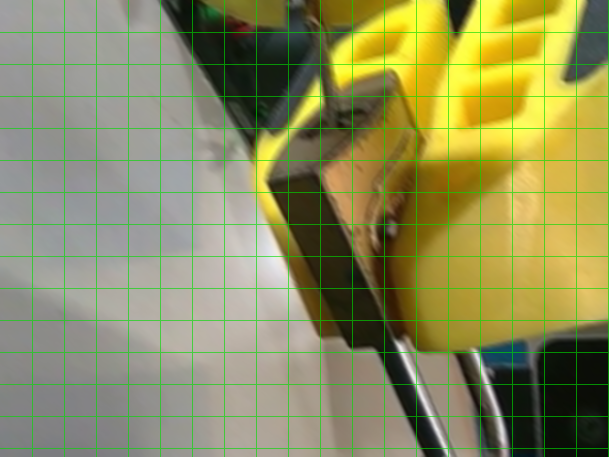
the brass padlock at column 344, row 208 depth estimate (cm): 8.6
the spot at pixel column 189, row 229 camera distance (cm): 33.5
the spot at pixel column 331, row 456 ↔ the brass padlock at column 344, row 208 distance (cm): 58.3
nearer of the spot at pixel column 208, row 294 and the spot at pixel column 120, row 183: spot at pixel column 120, row 183
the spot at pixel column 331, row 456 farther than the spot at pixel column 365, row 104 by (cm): 53.9
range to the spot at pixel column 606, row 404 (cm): 16.6
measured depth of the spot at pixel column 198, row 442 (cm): 29.7
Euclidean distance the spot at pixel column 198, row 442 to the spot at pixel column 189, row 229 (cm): 9.3
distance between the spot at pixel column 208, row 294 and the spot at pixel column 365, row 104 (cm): 26.2
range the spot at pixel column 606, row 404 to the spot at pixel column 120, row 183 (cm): 17.2
